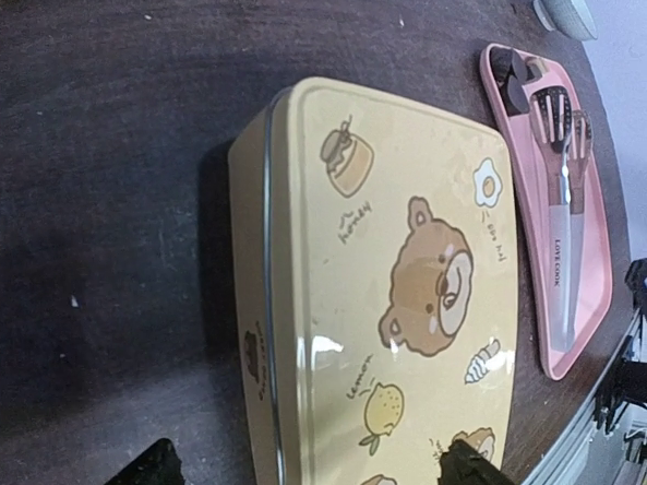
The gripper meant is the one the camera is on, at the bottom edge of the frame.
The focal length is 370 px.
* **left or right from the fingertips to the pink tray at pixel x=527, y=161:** Right.
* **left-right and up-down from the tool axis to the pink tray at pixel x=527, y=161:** Right by 18.6cm and up by 6.4cm.
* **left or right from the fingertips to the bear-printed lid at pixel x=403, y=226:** Right.
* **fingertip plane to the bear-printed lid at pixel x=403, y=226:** 5.3cm.
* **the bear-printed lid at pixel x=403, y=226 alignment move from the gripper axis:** Right by 3.0cm and up by 5.1cm.
